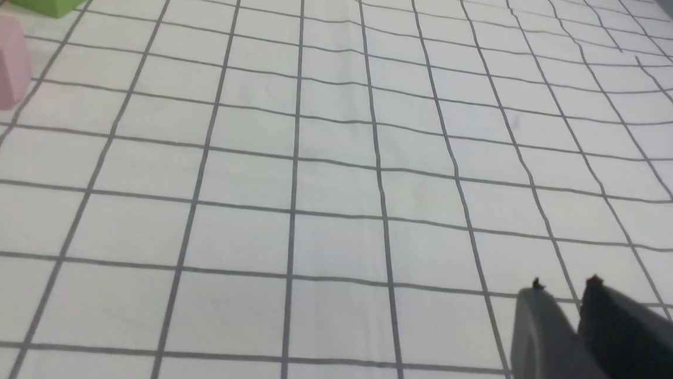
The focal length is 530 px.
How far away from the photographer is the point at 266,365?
0.21 metres

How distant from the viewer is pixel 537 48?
1.455 feet

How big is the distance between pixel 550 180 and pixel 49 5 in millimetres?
331

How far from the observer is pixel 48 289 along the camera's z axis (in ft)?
0.72

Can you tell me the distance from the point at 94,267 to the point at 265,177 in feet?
0.30

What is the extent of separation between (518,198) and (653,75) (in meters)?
0.23

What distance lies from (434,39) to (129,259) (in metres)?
0.29

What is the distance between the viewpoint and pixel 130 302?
0.724 feet

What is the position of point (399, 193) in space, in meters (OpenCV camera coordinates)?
(0.035, 0.002, 0.293)

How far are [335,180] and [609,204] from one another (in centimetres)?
16.6

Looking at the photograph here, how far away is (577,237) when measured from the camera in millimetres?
291

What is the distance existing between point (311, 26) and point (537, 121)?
179mm

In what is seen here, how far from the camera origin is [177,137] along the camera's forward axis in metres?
0.29

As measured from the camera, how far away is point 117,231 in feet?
0.80

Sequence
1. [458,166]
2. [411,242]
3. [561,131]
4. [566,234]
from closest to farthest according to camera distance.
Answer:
1. [411,242]
2. [566,234]
3. [458,166]
4. [561,131]

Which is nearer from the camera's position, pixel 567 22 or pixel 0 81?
pixel 0 81

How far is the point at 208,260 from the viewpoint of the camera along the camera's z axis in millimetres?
241

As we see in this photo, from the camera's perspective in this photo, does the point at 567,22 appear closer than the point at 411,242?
No

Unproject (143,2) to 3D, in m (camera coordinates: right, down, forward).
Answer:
(-0.136, -0.132, 0.387)

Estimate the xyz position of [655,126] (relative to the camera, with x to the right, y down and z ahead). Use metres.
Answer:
(0.233, -0.046, 0.386)

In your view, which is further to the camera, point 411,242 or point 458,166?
point 458,166

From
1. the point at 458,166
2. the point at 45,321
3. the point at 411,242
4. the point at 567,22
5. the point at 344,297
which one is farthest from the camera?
the point at 567,22

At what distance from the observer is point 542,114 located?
37.3cm
